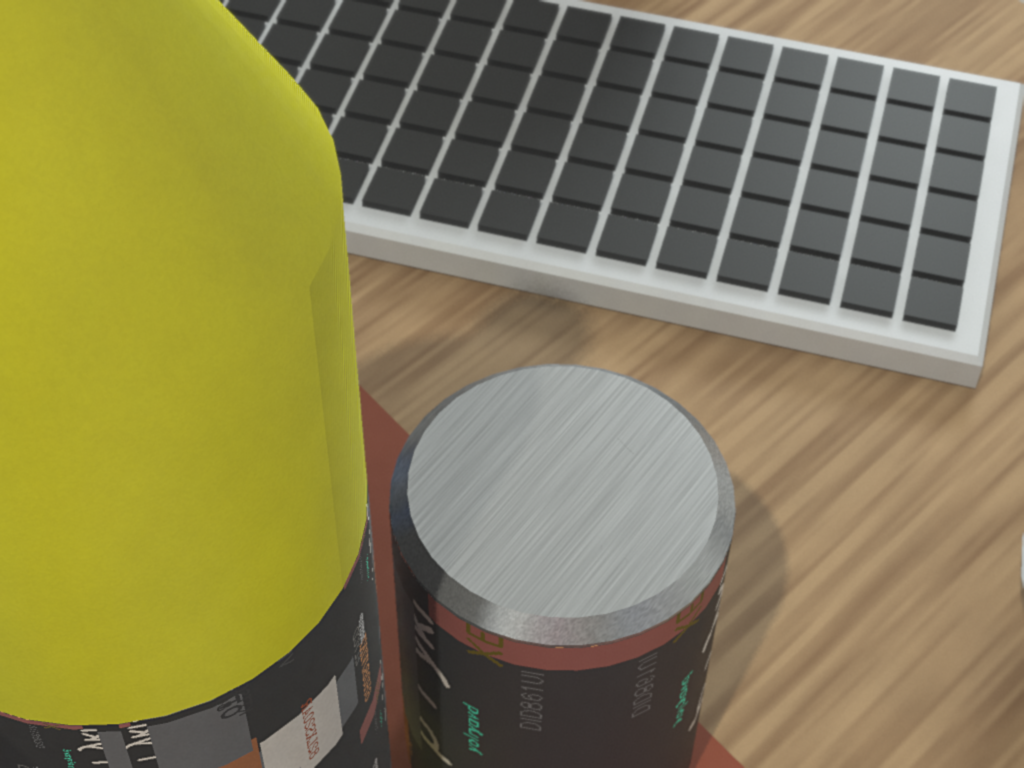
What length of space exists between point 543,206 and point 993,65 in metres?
0.182

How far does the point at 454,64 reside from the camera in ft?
2.007

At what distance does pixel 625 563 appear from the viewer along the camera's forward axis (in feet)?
1.221

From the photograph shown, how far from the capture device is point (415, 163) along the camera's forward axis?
0.581 metres

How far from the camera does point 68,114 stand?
224 millimetres

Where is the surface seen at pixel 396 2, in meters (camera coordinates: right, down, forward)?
(-0.041, -0.134, 0.637)

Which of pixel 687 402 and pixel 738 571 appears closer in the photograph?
pixel 738 571

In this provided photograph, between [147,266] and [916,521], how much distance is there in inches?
12.92

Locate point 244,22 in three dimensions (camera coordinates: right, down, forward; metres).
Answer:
(-0.092, -0.125, 0.624)

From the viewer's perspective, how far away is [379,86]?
60.4 centimetres

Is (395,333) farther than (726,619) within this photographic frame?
Yes

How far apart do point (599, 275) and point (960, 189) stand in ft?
0.398

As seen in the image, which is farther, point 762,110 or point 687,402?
point 762,110

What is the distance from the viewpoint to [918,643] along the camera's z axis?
0.489 metres

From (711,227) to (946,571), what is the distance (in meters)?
0.131

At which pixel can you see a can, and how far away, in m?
[557, 572], 0.371 m

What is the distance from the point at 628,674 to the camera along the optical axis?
0.378 meters

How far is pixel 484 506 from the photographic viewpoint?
0.381m
